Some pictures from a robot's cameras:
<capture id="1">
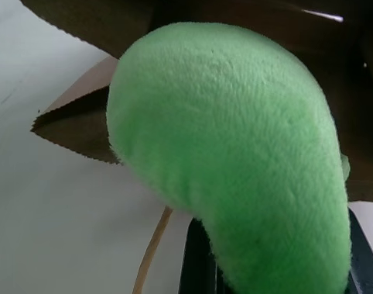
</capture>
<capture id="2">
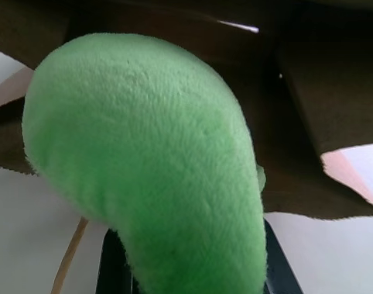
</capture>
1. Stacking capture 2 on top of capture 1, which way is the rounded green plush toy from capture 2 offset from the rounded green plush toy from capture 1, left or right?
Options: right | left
left
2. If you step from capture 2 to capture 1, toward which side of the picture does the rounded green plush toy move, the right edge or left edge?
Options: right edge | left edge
right edge
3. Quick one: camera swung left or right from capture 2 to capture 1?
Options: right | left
left
